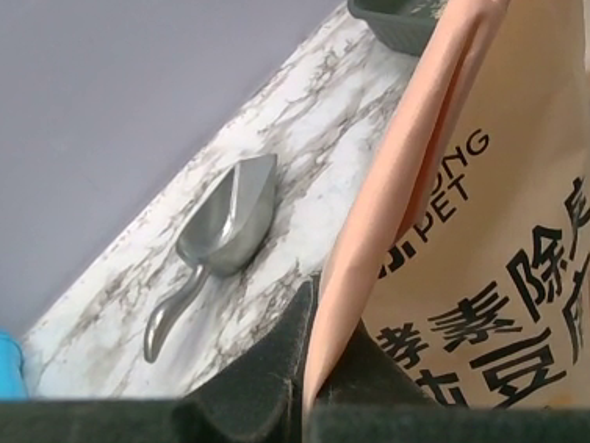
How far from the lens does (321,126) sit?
2.169ft

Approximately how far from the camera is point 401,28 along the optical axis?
617mm

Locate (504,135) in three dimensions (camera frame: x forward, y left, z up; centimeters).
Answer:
(14.9, -5.2, 2.2)

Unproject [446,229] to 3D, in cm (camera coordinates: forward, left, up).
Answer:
(14.5, -3.6, -0.2)

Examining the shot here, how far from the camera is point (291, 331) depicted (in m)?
0.113

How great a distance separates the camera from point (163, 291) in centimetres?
60.7

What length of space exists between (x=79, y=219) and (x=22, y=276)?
0.275 feet

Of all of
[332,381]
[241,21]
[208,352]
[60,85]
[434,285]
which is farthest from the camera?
[241,21]

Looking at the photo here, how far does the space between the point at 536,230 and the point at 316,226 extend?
388 millimetres

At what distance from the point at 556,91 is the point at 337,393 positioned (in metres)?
0.114

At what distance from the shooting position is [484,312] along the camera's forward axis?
15.9 cm

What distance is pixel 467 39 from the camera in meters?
0.098

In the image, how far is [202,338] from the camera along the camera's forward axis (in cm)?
52.7

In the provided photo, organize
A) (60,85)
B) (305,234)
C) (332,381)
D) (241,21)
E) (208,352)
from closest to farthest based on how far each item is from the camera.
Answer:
(332,381) → (208,352) → (305,234) → (60,85) → (241,21)

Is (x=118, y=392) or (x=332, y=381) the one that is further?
(x=118, y=392)

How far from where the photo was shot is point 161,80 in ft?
2.429

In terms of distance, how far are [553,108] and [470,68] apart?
7.1 cm

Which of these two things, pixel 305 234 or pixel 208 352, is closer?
pixel 208 352

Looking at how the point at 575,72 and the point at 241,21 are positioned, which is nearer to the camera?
the point at 575,72

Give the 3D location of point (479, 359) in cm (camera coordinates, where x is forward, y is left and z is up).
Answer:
(16.2, -5.0, -3.7)

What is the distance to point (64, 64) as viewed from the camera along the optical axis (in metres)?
0.674

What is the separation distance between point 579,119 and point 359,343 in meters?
0.106

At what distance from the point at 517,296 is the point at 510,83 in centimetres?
5.8
